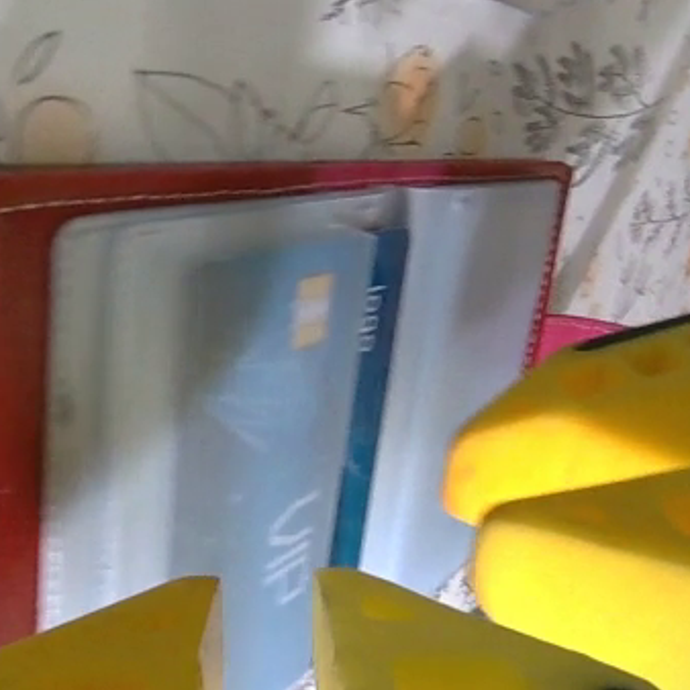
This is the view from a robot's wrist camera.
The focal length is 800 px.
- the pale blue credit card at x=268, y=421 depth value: 12 cm.
